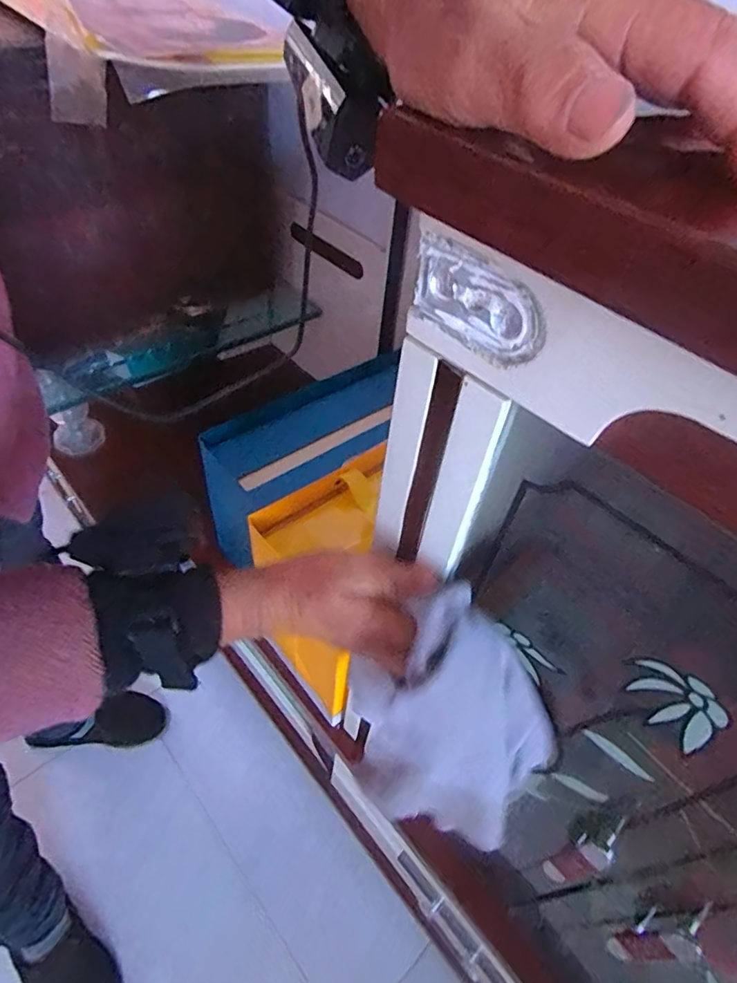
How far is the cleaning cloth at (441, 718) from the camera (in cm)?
28.7
